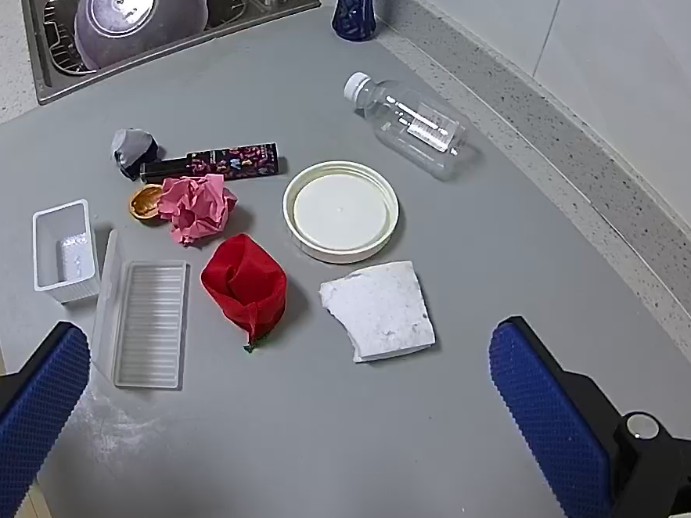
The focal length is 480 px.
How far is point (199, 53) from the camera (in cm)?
56.8
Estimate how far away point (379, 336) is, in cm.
32.1
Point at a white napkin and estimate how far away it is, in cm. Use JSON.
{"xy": [379, 303], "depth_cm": 33.5}
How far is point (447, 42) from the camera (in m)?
0.51
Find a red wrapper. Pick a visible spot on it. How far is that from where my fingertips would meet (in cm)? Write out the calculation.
Where the fingertips would meet: at (290, 325), depth ~ 12.9 cm
Red wrapper: at (245, 278), depth ~ 32.2 cm
Forward = object depth - fingertip depth = 32.2 - 12.9 = 19.3 cm
Right of the fingertips ~ -2.9 cm
Down from the fingertips ~ 2.2 cm
Straight-line distance = sqrt(forward**2 + right**2 + down**2) = sqrt(19.3**2 + (-2.9)**2 + 2.2**2) = 19.6 cm
